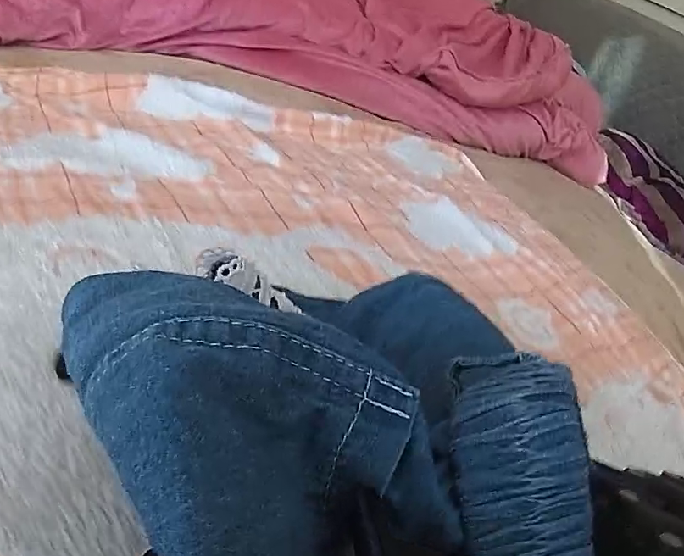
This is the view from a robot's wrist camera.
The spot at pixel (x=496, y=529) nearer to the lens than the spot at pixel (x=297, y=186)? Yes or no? yes
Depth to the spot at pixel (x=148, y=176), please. 0.374 meters
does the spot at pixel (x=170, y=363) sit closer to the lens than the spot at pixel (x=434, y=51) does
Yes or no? yes
